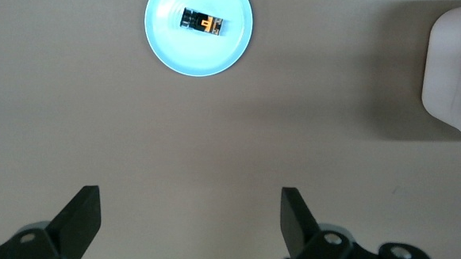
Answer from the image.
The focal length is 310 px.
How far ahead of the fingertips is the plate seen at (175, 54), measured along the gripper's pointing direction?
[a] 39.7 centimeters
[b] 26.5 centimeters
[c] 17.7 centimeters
a

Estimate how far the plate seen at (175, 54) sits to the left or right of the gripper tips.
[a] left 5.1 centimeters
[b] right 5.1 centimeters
a

